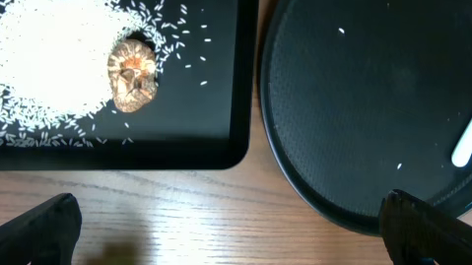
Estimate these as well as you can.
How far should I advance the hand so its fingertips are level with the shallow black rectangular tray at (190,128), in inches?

Looks like 8.0 inches.

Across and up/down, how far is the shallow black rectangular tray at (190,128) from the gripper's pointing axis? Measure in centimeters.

It's 4.0 centimeters left and 9.9 centimeters down in the gripper's frame.

